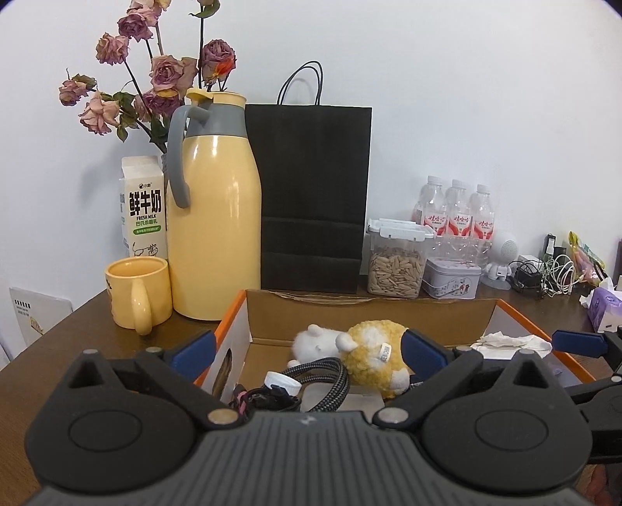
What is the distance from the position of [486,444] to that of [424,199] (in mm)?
592

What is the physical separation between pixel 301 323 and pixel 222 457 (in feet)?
0.94

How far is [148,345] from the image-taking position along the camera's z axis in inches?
12.11

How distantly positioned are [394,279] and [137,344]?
0.42 metres

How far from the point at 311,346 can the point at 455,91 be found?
2.024 feet

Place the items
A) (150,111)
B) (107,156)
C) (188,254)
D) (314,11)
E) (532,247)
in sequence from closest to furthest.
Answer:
(188,254), (150,111), (314,11), (107,156), (532,247)

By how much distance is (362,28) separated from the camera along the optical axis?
18.76 inches

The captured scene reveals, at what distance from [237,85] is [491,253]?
0.67 m

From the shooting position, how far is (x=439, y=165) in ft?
1.85

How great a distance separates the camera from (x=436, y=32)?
46.8 centimetres

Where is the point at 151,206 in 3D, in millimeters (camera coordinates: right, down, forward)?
(-265, -91, 431)

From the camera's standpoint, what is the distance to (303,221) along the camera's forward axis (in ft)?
1.61

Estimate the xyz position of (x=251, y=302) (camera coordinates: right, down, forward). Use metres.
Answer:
(-0.065, 0.047, 0.323)

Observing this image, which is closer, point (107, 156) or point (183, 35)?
point (183, 35)

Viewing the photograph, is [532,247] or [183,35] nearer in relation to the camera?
[183,35]

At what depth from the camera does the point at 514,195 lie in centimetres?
57.5

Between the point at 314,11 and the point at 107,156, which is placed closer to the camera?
the point at 314,11

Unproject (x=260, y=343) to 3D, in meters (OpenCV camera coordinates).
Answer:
(-0.058, 0.099, 0.334)

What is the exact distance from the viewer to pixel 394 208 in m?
0.59

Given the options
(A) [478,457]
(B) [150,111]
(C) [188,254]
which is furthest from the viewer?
(B) [150,111]

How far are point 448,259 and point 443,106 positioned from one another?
0.34 metres

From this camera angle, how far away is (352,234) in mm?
493

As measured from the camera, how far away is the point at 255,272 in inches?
16.52
